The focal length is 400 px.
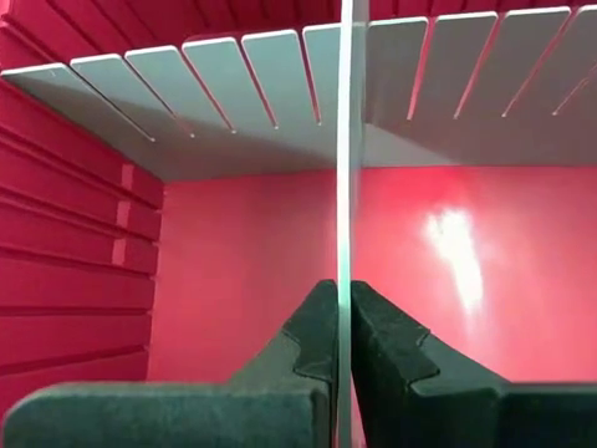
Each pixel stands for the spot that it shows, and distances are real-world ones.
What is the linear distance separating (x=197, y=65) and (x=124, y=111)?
0.073m

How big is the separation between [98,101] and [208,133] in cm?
7.0

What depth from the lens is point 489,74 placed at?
0.209 meters

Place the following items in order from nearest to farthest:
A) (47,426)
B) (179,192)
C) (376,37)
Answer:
(47,426)
(376,37)
(179,192)

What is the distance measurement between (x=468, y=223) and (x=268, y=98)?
196 millimetres

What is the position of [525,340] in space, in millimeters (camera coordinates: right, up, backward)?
(174, -89, -303)

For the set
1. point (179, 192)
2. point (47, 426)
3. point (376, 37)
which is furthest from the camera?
point (179, 192)

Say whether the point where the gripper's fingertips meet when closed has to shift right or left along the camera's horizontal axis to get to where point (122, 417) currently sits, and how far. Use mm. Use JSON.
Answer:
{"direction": "left", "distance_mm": 27}

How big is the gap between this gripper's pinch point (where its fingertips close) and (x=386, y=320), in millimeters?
30

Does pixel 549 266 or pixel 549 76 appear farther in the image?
pixel 549 266

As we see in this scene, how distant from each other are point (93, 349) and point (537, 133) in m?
0.344

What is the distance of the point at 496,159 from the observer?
1.039 feet

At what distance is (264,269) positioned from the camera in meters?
0.352

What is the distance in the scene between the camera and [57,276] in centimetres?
25.7

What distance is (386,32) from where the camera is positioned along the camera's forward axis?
0.608 ft

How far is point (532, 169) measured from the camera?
32.8 centimetres

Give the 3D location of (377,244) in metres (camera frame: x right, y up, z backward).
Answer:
(0.066, -0.017, -0.338)

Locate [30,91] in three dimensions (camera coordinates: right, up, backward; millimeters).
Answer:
(-155, 77, -234)

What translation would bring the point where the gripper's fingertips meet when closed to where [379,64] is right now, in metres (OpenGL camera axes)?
(0.030, 0.102, -0.097)

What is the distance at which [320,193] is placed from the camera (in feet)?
1.160

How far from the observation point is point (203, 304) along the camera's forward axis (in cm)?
35.8

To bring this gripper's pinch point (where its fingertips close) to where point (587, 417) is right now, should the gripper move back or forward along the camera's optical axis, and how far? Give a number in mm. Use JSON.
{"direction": "back", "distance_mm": 75}

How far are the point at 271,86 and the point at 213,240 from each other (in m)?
0.181

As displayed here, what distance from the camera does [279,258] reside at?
351mm

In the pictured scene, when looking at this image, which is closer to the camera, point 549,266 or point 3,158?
point 3,158

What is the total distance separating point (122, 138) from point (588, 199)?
0.364 meters

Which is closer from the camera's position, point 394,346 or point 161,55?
point 394,346
